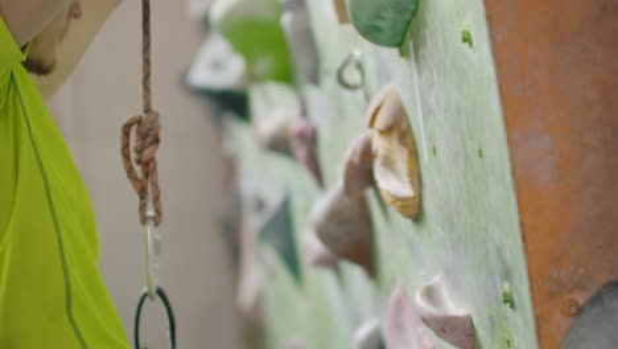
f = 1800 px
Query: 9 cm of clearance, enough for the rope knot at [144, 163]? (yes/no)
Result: yes
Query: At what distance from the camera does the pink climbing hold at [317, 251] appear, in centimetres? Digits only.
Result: 290
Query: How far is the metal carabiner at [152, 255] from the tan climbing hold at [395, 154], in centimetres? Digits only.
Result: 32
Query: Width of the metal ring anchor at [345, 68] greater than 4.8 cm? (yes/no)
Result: no
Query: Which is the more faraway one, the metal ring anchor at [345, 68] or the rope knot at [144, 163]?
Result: metal ring anchor
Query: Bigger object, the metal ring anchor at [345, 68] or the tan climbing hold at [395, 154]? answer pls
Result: tan climbing hold
